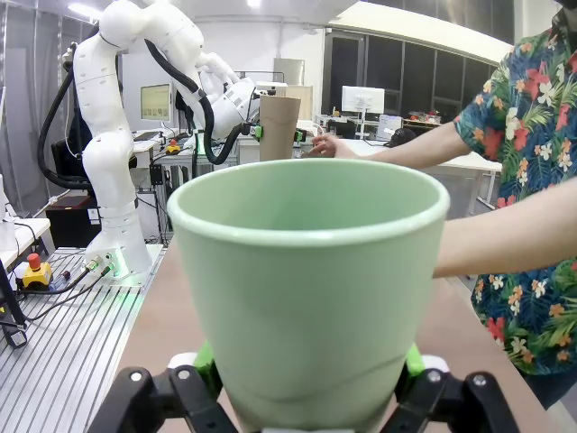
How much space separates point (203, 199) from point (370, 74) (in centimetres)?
657.9

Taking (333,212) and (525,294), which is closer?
(333,212)

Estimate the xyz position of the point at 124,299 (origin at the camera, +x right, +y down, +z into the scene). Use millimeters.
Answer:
(-422, 188, 747)

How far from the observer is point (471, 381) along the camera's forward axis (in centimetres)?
8.3

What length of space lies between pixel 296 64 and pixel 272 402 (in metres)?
6.29

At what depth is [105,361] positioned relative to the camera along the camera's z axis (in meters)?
0.55

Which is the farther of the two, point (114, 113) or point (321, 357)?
point (114, 113)

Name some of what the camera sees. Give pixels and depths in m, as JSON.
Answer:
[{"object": "green cup", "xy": [306, 298], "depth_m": 0.063}]

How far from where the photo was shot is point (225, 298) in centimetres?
6.9

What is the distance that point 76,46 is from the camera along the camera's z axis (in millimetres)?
1743

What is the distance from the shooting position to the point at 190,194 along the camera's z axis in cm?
9.3

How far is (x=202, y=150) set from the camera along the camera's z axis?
224.3 centimetres

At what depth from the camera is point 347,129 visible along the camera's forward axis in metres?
5.08

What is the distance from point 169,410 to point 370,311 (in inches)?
2.93

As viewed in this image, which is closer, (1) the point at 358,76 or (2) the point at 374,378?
(2) the point at 374,378

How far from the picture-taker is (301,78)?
5.66 meters

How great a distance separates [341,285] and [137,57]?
222.47 inches

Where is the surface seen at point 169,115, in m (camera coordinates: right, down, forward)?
(-1.143, -1.073, 2.828)
